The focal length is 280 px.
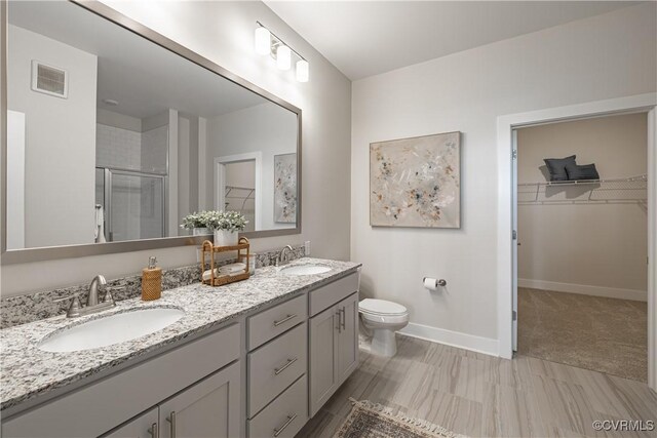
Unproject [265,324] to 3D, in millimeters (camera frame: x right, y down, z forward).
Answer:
(-272, 456, 1225)

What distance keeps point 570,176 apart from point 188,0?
4.61m

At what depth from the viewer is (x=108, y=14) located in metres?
1.18

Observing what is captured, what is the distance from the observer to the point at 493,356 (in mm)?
2424

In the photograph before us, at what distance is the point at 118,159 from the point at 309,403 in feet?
4.94

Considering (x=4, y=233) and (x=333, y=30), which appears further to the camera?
(x=333, y=30)

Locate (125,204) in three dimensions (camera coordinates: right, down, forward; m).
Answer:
(-0.90, -0.06, 1.25)

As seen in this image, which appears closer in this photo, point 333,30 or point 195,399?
point 195,399

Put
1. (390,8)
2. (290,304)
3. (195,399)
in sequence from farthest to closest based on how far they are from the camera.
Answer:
1. (390,8)
2. (290,304)
3. (195,399)

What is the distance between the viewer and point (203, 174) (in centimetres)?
162

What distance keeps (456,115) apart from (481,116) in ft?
0.70

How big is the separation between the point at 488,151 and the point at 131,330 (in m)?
2.74

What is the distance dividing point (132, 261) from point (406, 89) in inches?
107

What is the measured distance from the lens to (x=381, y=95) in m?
2.97

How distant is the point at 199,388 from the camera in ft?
3.11

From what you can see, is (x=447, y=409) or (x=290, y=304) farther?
(x=447, y=409)

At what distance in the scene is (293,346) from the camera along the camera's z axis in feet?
4.57

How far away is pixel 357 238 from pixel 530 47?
88.0 inches

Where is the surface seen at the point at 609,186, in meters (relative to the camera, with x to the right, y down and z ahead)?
(3.70, -0.43, 3.74)

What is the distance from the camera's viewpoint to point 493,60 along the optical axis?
245 centimetres

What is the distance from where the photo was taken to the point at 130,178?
1269mm

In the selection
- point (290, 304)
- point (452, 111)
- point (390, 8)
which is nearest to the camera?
point (290, 304)

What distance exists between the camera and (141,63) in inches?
52.0
